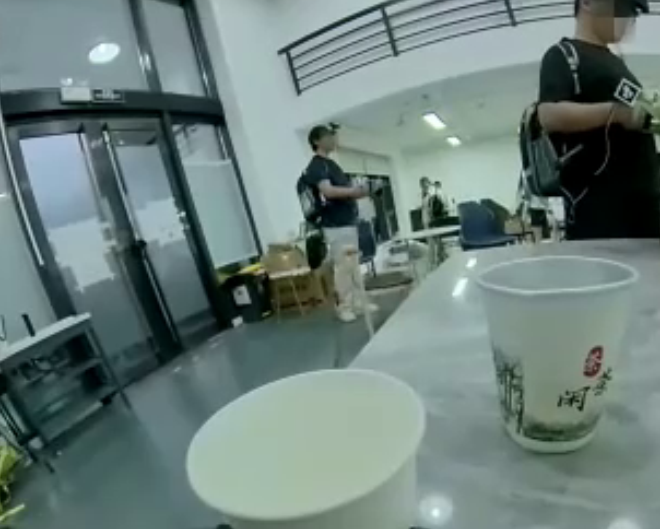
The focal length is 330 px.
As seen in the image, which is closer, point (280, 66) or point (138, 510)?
point (138, 510)

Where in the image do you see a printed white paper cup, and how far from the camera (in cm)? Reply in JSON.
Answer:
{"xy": [558, 348], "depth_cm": 12.0}

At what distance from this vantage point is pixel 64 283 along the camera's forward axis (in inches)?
90.55

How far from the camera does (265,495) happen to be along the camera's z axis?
0.061 metres

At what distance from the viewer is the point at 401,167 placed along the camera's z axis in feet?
18.654

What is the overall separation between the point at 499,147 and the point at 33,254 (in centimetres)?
565.9

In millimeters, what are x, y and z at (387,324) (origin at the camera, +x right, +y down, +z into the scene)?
(69, 69, 385)

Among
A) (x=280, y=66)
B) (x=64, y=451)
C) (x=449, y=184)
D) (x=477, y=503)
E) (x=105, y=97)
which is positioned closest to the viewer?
(x=477, y=503)

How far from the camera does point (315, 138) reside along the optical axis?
2.772 meters

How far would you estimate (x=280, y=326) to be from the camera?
3247mm

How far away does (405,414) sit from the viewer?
0.260 feet

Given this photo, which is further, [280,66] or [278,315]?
[280,66]

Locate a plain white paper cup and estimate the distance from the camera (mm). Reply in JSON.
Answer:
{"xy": [304, 486], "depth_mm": 62}

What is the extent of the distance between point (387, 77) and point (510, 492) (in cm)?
488.9

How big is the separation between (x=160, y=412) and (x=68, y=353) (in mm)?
1019

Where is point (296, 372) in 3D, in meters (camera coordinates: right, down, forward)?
(-0.224, 0.699, 2.067)

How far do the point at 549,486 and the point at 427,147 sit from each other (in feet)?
18.861

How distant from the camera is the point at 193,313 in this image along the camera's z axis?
3342mm

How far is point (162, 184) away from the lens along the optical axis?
3316 mm
